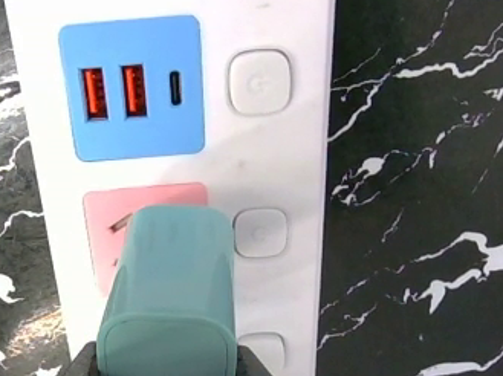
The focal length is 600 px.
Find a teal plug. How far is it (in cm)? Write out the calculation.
Pixel: (167, 347)
Edge pixels: (100, 330), (233, 330)
Size in the image = 233 − 100 = 133 px
True size ≈ 2.6 cm
Distance = focal length × true size / size in the image = 600 × 2.6 / 133 = 11.7 cm
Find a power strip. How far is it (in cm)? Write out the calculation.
Pixel: (175, 64)
Edge pixels: (33, 144), (324, 158)
Size in the image = √((324 − 33)² + (158 − 144)²) = 291 px
True size ≈ 7.6 cm
Distance = focal length × true size / size in the image = 600 × 7.6 / 291 = 15.7 cm
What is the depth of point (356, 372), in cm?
23.2
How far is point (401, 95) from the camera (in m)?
0.181
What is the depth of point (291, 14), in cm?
14.1
